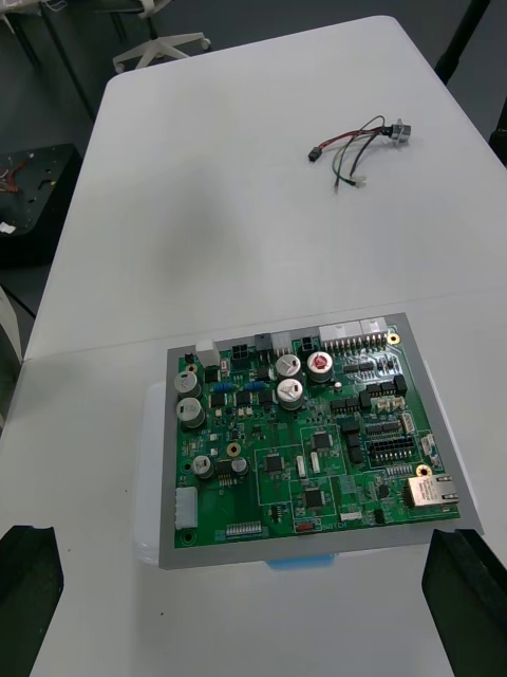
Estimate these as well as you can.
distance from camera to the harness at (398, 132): 0.679 m
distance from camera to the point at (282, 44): 0.984 m
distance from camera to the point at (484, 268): 0.508 m
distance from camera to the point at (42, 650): 0.354 m
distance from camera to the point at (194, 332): 0.527 m
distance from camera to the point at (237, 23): 3.102 m
